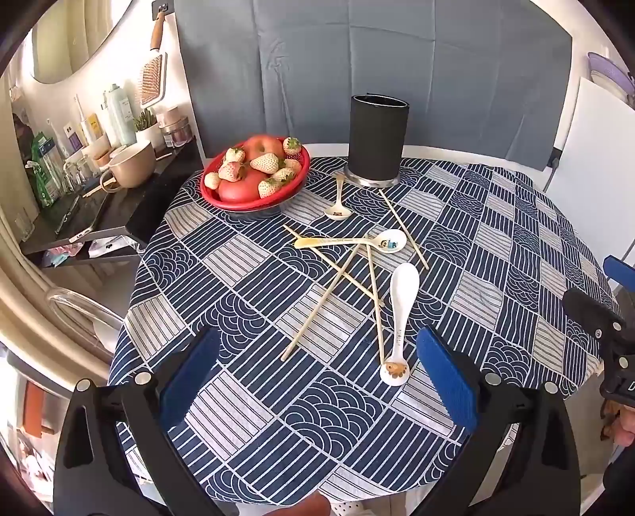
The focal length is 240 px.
Estimate the camera's range to the spot at (253, 361).
A) 9.2 inches B) 14.7 inches C) 23.4 inches
Answer:
A)
Next: the patterned tablecloth near (496, 246) or the spot at (251, 58), which is closer to the camera?
A) the spot at (251, 58) B) the patterned tablecloth near (496, 246)
Answer:
B)
Which is nearer in depth, the spot at (301, 421) or the spot at (398, 200)?
A) the spot at (301, 421) B) the spot at (398, 200)
Answer:
A)
Please determine whether the spot at (195, 220) is closer to the camera than the spot at (364, 386).
A) No B) Yes
Answer:
A)
